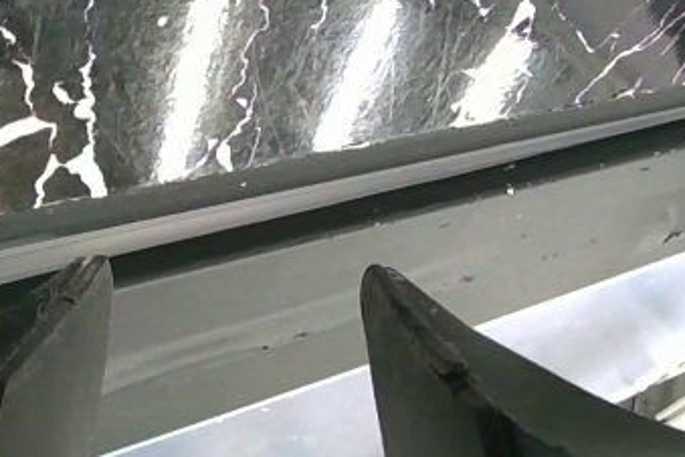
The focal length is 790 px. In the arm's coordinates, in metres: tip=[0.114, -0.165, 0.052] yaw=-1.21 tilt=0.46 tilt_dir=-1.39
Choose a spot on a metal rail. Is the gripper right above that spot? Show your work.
Metal rail: at (207, 209)
Going straight down, the gripper lands at: (150, 112)
Error right in the image ≈ 0.014 m
Error up in the image ≈ -0.053 m
Image right, in the arm's axes = (cos(yaw), sin(yaw)) = (cos(-1.21), sin(-1.21)) = (0.353, -0.936)
Image up, in the arm's axes = (-sin(yaw), cos(yaw)) = (0.936, 0.353)
Move = error right × image right + error up × image up = 0.014 × (0.353, -0.936) + (-0.053) × (0.936, 0.353) = (-0.045, -0.032) m
Goal = tip + move = (0.114, -0.165) + (-0.045, -0.032) = (0.069, -0.197) m
Distance to move = √((-0.045)² + (-0.032)²) = 0.055 m
Lined up (within 0.02 m)? 0.055 ≥ 0.02, so no
